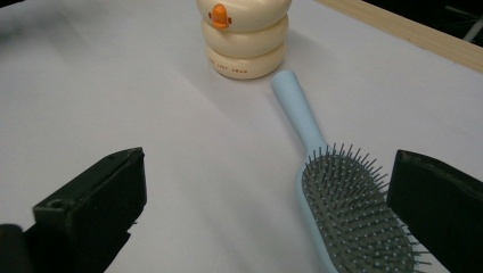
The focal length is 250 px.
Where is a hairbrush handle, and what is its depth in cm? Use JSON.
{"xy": [286, 84], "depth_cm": 26.9}
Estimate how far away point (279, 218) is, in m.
0.209
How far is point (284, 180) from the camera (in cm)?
23.0
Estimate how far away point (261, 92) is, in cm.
29.7
